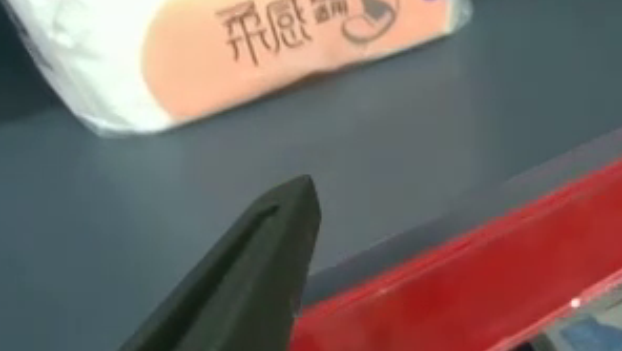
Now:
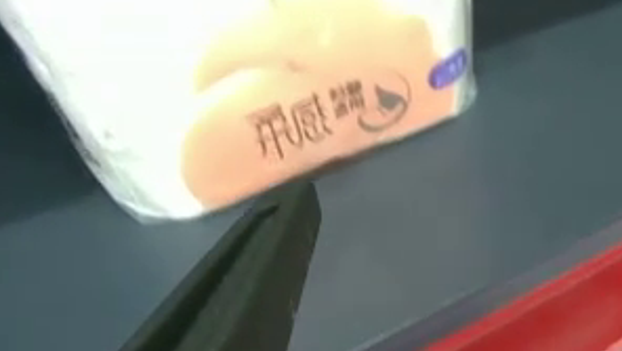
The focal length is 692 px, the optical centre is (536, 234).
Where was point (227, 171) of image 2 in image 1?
[196, 77]
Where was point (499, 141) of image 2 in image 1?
[495, 57]
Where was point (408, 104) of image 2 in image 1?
[397, 14]
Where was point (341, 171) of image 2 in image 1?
[324, 85]
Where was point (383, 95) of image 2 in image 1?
[369, 1]
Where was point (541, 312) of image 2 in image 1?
[540, 226]
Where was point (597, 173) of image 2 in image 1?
[602, 85]
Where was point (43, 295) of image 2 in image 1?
out of view
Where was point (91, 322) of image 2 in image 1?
[39, 234]
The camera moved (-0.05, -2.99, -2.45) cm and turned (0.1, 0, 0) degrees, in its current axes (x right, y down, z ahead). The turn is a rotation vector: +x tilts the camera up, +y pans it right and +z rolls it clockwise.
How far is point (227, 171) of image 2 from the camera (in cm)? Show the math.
Match in image 1: (196, 77)
Lens distortion: small
With the camera's turn undone = (196, 77) rotated by (-0.1, 0, 0) degrees = (196, 78)
Shift in y = 78 − 171 = -93 px
Pixels from centre = 78 − 234 = -156 px
Depth = (focal length × move down − pixels from centre × move ahead) ÷ shift = (692 × (-2.99) − (-156) × (-2.45)) ÷ (-93) = (-2069.08 − 382.2) ÷ (-93) = -2451.28 ÷ (-93) = 26.4 cm
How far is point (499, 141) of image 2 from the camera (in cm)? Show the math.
Match in image 1: (495, 57)
Lens distortion: small
With the camera's turn undone = (495, 57) rotated by (-0.1, 0, 0) degrees = (495, 58)
Shift in y = 58 − 141 = -83 px
Pixels from centre = 58 − 234 = -176 px
Depth = (focal length × move down − pixels from centre × move ahead) ÷ shift = (692 × (-2.99) − (-176) × (-2.45)) ÷ (-83) = (-2069.08 − 431.2) ÷ (-83) = -2500.28 ÷ (-83) = 30.1 cm
